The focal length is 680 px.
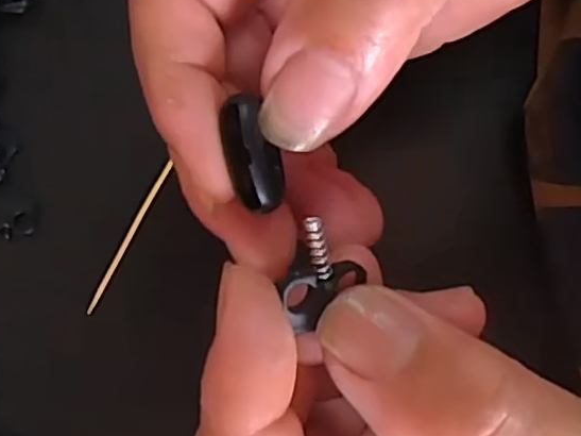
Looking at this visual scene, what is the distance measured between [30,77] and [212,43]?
121 millimetres

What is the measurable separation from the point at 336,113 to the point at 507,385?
0.173 ft

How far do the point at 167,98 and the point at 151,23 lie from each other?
0.049 ft

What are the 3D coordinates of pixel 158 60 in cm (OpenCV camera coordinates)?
(-2.4, -2.8, 12.0)

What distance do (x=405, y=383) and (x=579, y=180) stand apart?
0.132 metres

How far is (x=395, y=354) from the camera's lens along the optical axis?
0.381 feet

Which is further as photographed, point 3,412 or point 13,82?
point 13,82

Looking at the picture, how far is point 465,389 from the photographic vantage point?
0.109 m

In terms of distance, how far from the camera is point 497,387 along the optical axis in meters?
0.109

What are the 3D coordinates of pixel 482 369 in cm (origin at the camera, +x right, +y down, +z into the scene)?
(3.0, 2.4, 11.1)

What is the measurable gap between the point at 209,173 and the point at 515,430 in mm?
63

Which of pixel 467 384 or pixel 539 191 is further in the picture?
pixel 539 191

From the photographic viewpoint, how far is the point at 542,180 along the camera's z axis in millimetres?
223

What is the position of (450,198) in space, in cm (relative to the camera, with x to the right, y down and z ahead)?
(5.8, -0.7, 25.9)

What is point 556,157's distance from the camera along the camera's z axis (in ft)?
0.727

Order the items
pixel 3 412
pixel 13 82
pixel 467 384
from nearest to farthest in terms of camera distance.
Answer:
pixel 467 384, pixel 3 412, pixel 13 82

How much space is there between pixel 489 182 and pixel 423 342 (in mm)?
152

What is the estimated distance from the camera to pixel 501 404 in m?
0.107

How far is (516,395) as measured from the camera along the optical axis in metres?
0.108

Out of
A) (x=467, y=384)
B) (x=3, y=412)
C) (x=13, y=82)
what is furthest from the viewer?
(x=13, y=82)

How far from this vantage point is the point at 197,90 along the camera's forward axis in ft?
0.394

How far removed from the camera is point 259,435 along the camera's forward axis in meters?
0.106
